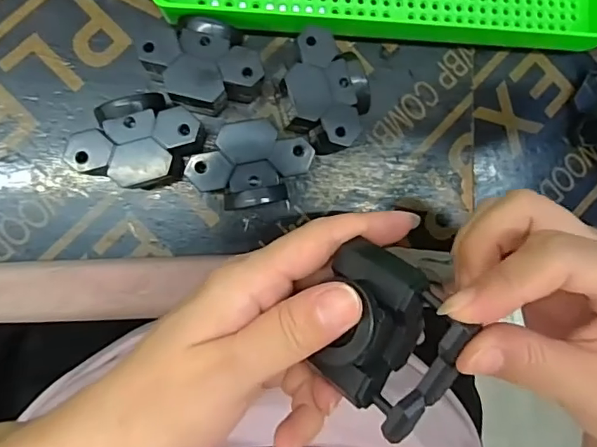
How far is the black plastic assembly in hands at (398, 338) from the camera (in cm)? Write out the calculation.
Opposite edges: (330, 261), (454, 383)
Physical span ≈ 6.8 cm
Span in the image = √((454 - 330)² + (383 - 261)²) = 174 px
Focal length ≈ 510 px
Distance = focal length · physical span / span in the image = 510 · 6.8 / 174 = 19.9 cm
